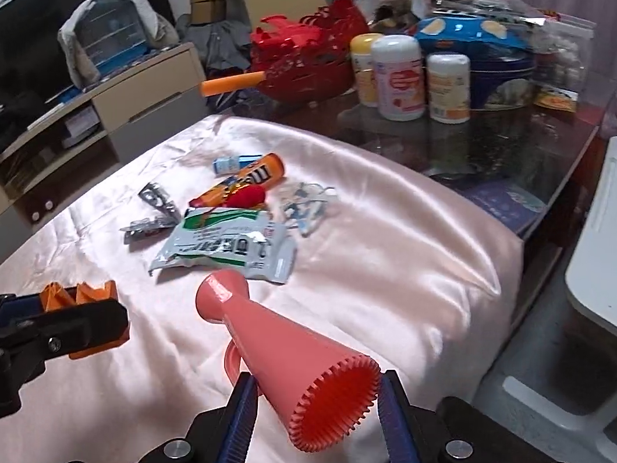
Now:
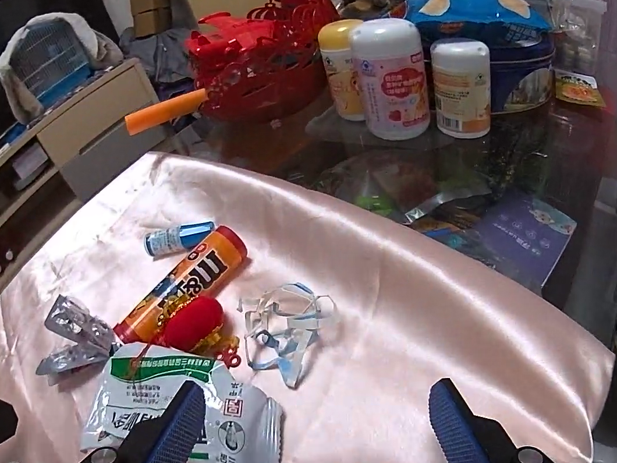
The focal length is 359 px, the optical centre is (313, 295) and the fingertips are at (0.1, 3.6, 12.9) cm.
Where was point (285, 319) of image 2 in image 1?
[306, 198]
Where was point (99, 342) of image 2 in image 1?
[174, 215]
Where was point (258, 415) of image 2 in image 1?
[282, 240]
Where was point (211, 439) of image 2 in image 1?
[250, 252]
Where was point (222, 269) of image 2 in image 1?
[269, 177]
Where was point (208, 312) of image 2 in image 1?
[258, 192]
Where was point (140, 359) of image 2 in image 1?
[209, 213]
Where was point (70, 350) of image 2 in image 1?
[147, 220]
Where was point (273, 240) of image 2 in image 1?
[304, 167]
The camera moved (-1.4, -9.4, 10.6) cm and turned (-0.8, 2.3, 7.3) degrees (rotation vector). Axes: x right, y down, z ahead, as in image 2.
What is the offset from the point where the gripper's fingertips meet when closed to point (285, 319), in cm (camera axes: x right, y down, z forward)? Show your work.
In image 1: (306, 198)
Lens distortion: small
With the camera's turn undone = (306, 198) rotated by (0.8, -2.3, -7.3) degrees = (279, 195)
Parallax in y = 195 − 319 = -124 px
Pixels from centre = 195 − 295 = -100 px
Depth = (focal length × move down − pixels from centre × move ahead) ÷ parallax = (359 × (-9.4) − (-100) × 10.6) ÷ (-124) = (-3374.6 − (-1060)) ÷ (-124) = -2314.6 ÷ (-124) = 18.7 cm
Right of the camera = (x − centre x) × depth ÷ focal length = (285 − 313) × 18.7 ÷ 359 = -1.5 cm
Down from the camera = (y − centre y) × depth ÷ focal length = (319 − 295) × 18.7 ÷ 359 = 1.3 cm
From the fingertips = (right, down, depth) − fingertips = (-1.5, 1.3, 18.7) − (0.1, 3.6, 12.9) = (-1.6, -2.3, 5.8) cm
Would the fingertips close on that exact spot? no
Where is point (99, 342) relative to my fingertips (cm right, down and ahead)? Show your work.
In image 1: (174, 215)
Lens distortion: too large to triangulate
Estimated depth ≈ 20.6 cm
Right of the camera ≈ -14.2 cm
Down from the camera ≈ 3.2 cm
From the fingertips = (right, down, depth) − fingertips = (-14.2, 3.2, 20.6) − (0.1, 3.6, 12.9) = (-14.3, -0.4, 7.7) cm
Would the fingertips close on that exact spot? no
